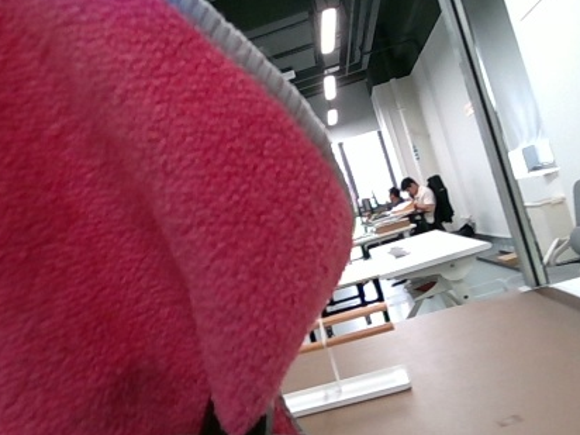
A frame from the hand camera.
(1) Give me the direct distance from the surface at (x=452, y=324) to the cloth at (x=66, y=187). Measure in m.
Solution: 1.12 meters.
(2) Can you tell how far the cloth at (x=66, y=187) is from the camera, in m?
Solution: 0.14 meters.
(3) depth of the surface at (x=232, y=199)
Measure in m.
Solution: 0.13 meters.
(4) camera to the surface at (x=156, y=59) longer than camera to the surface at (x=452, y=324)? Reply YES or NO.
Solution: NO.
